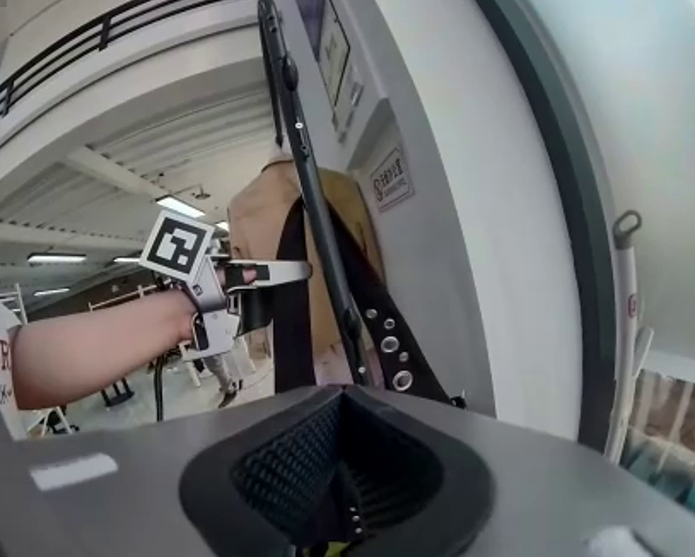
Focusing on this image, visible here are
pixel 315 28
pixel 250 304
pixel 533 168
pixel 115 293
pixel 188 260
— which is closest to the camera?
pixel 188 260

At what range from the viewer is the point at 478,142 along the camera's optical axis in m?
0.354

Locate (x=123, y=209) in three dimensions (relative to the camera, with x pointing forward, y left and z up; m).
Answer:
(3.096, 3.383, 0.988)

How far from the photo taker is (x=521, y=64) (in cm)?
34.5

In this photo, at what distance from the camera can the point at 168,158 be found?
96.75 inches

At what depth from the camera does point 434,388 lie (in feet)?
1.326

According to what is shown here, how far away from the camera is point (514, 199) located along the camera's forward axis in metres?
0.372

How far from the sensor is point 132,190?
2.473m

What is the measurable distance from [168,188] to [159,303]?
155.11 inches

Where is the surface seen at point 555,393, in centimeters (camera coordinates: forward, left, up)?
(42.3, -42.5, -24.5)

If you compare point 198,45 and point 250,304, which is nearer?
point 250,304

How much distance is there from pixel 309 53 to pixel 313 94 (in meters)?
0.192

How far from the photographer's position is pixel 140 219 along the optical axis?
12.203ft

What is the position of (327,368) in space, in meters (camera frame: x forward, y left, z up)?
(1.115, 0.091, -0.398)

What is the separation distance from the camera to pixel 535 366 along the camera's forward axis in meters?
0.404

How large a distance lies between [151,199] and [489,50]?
4077mm

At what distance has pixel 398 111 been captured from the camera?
40.4 centimetres

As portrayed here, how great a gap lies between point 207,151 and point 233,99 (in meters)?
0.957

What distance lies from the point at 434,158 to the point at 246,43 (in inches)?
70.03

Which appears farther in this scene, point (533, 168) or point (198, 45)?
point (198, 45)

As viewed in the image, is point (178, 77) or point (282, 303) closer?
point (282, 303)

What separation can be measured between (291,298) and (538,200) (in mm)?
449

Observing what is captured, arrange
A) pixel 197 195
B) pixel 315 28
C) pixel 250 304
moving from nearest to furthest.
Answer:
pixel 250 304 → pixel 315 28 → pixel 197 195
